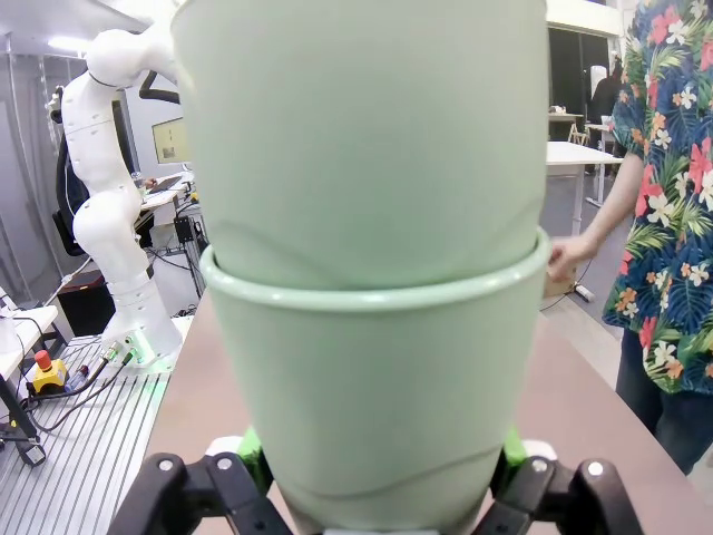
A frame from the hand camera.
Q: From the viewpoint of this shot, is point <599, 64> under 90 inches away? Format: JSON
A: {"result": false}
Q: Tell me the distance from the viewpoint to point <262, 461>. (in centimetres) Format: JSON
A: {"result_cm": 10.4}
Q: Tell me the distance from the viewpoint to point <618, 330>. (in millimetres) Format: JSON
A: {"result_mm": 1891}
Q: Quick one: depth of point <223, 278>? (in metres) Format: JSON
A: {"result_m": 0.072}
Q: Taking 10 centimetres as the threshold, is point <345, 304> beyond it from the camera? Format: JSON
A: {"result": false}
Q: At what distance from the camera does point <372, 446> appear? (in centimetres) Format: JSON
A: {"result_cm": 7.6}
